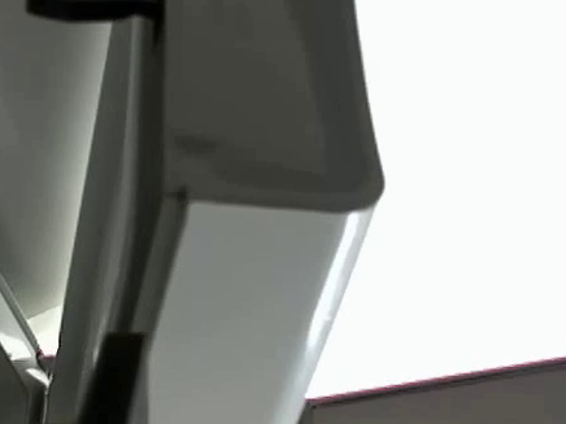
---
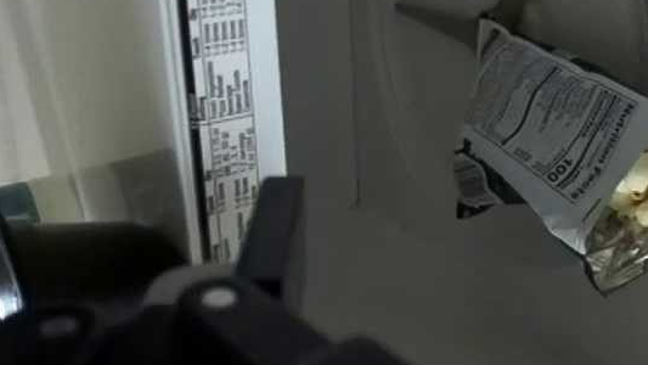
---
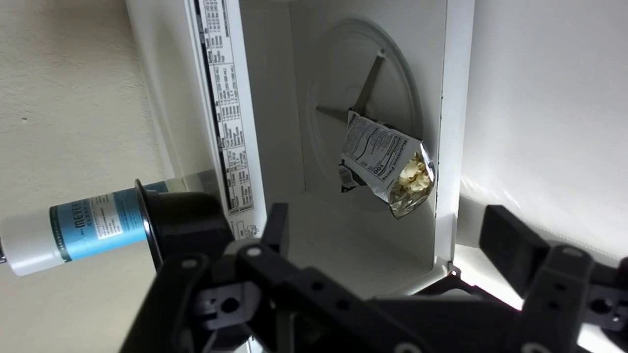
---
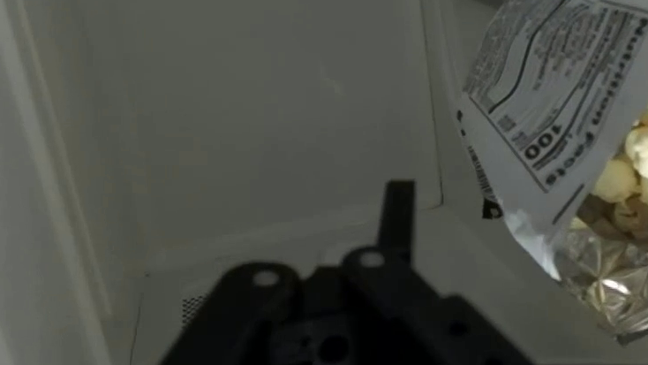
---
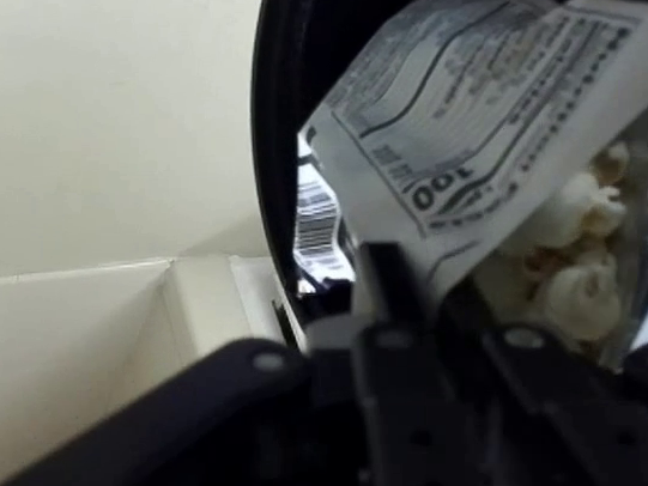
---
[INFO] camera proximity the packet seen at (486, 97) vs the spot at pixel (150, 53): The packet seen at (486, 97)
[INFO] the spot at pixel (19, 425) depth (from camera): 104.7cm
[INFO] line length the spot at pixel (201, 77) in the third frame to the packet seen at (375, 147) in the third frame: 23.5cm
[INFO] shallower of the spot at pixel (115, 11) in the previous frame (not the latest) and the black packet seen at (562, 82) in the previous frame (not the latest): The black packet seen at (562, 82) in the previous frame (not the latest)
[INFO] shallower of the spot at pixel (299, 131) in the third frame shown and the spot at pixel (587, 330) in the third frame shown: The spot at pixel (587, 330) in the third frame shown
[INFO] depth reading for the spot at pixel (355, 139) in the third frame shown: 46.8cm
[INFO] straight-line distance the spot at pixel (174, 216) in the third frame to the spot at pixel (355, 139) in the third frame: 27.3cm
